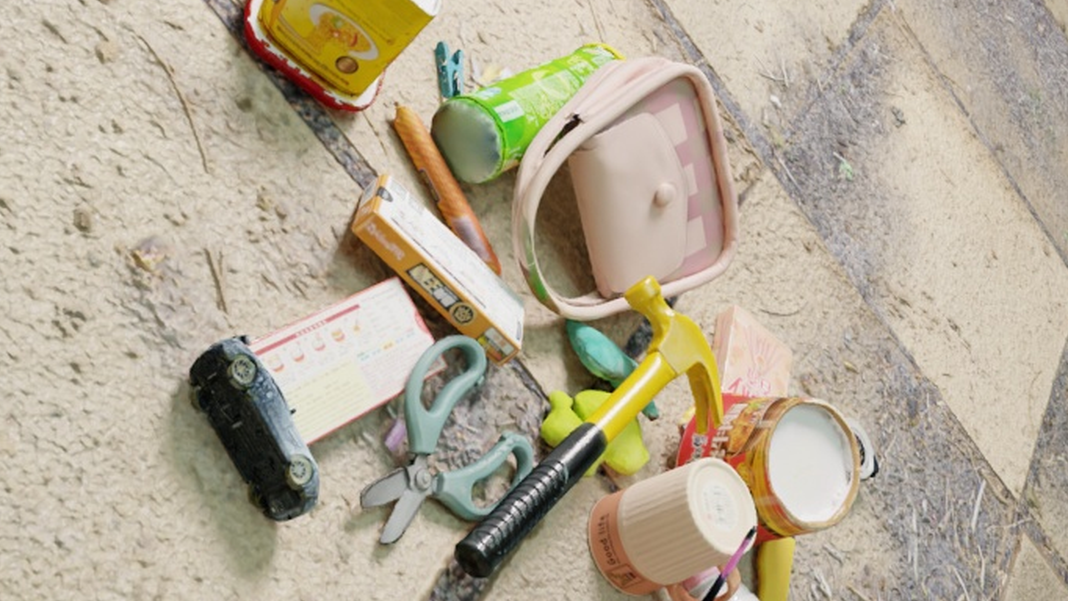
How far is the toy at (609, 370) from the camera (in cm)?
117.3
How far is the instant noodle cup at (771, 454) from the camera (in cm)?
119.4
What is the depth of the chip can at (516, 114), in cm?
119.8
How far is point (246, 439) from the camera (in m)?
0.878
